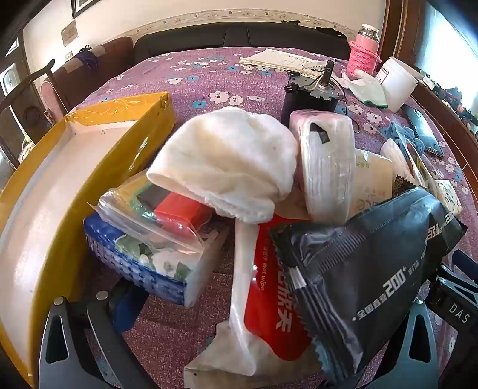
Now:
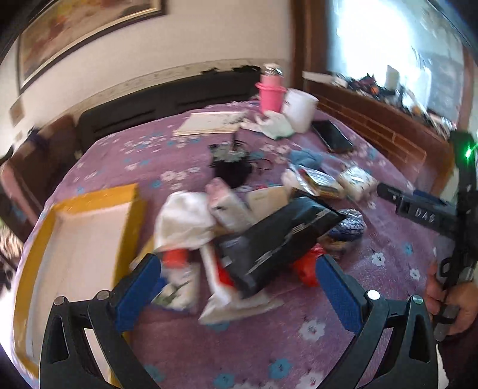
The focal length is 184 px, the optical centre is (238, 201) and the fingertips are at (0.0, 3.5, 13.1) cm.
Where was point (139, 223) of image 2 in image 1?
[152, 143]
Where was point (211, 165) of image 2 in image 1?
[287, 93]
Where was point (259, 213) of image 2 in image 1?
[356, 192]
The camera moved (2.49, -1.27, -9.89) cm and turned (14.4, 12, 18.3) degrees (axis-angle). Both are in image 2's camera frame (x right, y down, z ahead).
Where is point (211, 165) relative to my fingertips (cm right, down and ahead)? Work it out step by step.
Same point in image 1: (287, 93)
Lens distortion: too large to triangulate
Depth ≈ 29.3 cm
Right of the camera = (x − centre x) × depth ÷ focal length = (211 − 238) × 29.3 ÷ 184 = -4.3 cm
Down from the camera = (y − centre y) × depth ÷ focal length = (165 − 201) × 29.3 ÷ 184 = -5.7 cm
Offset = (right, down, depth) − fingertips = (-4.3, -5.7, 29.3) − (0.0, 3.5, 13.1) = (-4.3, -9.2, 16.2) cm
Between the fingers? no
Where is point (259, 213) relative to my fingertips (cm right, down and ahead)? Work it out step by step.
Same point in image 1: (356, 192)
Lens distortion: too large to triangulate
Depth ≈ 21.6 cm
Right of the camera = (x − centre x) × depth ÷ focal length = (259 − 238) × 21.6 ÷ 184 = 2.5 cm
Down from the camera = (y − centre y) × depth ÷ focal length = (213 − 201) × 21.6 ÷ 184 = 1.4 cm
Offset = (right, down, depth) − fingertips = (2.5, 1.4, 21.6) − (0.0, 3.5, 13.1) = (2.5, -2.1, 8.5) cm
Between the fingers? no
